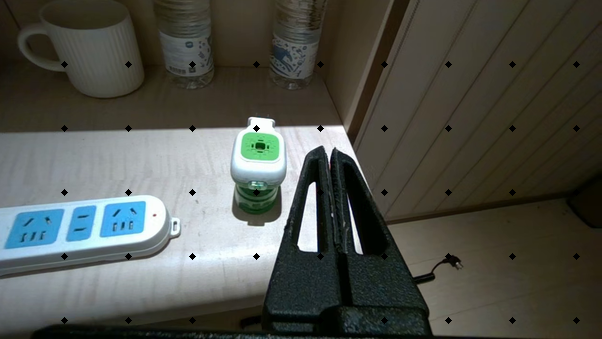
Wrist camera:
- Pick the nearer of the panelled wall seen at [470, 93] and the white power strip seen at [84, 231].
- the white power strip
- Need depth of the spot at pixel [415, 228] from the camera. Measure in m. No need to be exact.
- about 1.28 m
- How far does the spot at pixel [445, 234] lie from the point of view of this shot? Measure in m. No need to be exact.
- about 1.28 m
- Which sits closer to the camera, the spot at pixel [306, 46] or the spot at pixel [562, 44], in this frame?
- the spot at pixel [306, 46]
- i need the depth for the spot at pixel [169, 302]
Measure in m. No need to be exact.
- about 0.29 m
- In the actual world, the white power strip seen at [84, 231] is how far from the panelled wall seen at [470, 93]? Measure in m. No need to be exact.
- about 0.86 m
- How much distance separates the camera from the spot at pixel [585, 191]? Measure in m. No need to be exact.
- about 1.46 m
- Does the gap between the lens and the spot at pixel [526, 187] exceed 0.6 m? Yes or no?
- yes
